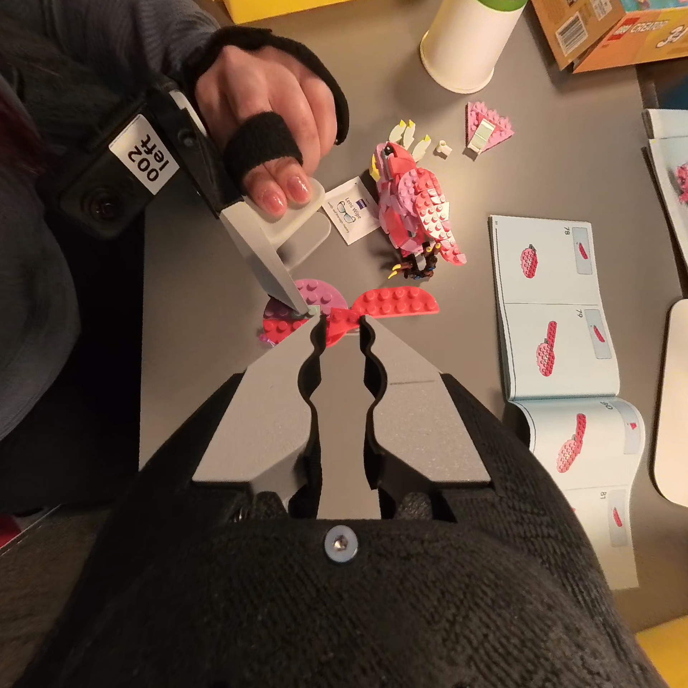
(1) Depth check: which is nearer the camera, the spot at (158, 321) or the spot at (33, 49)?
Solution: spot at (158, 321)
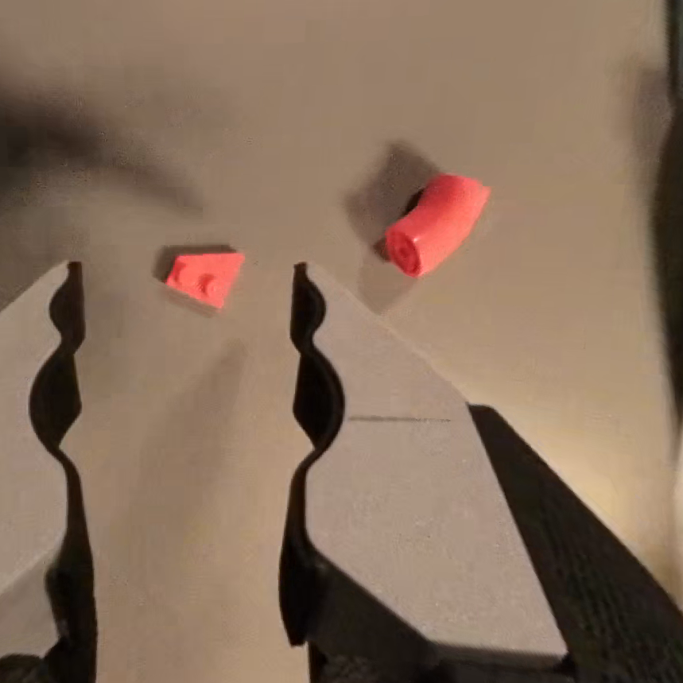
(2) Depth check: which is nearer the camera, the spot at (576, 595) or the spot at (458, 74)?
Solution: spot at (576, 595)
